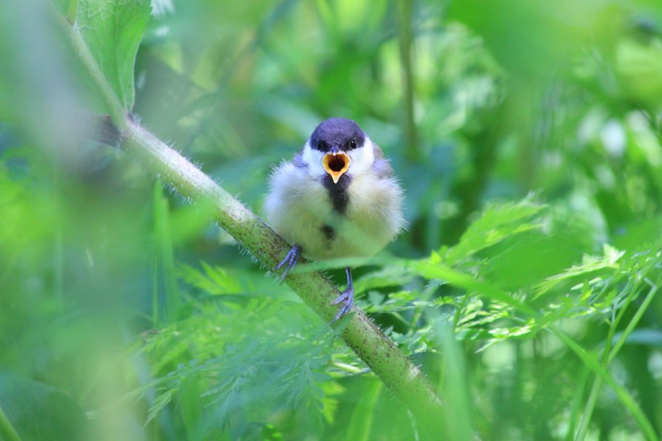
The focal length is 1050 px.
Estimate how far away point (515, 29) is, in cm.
30.9
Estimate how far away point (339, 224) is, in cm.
59.1
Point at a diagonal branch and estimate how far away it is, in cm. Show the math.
Pixel: (265, 250)
Edge pixels: (58, 19), (440, 415)
Span in the image = √((440 - 58)² + (415 - 19)²) = 550 px
True span ≈ 23.5 cm
Distance = focal length · true span / span in the image = 1050 · 23.5 / 550 = 44.9 cm
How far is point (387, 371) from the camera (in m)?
0.438
